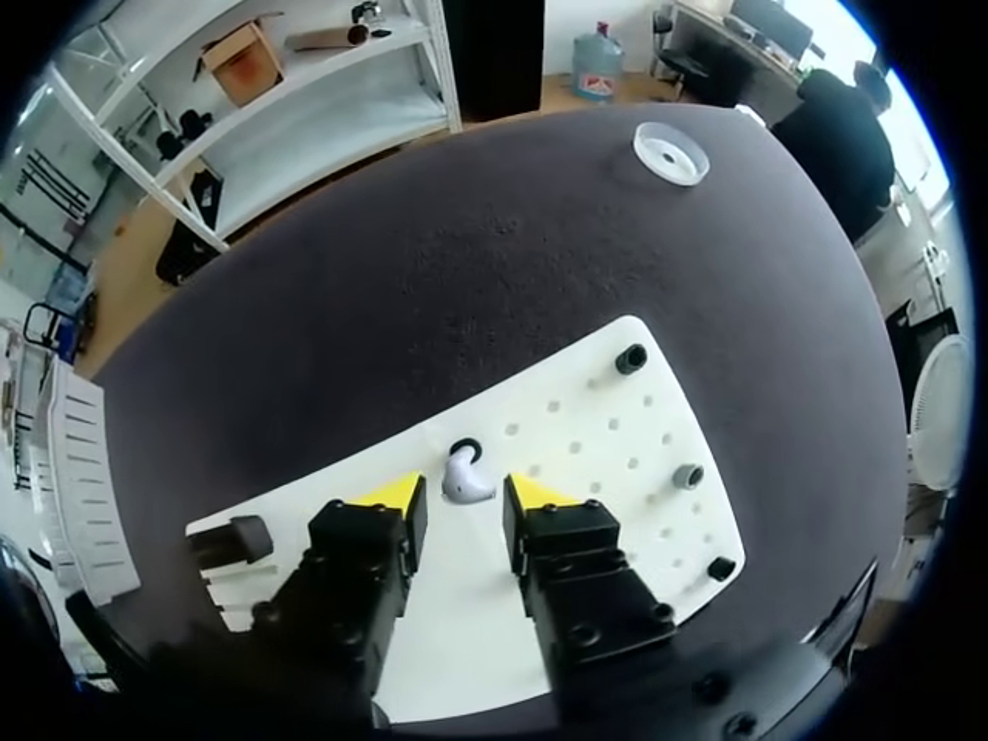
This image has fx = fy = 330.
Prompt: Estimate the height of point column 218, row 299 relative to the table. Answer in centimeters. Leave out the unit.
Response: 0.0

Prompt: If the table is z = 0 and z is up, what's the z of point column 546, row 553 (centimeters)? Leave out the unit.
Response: 6.1

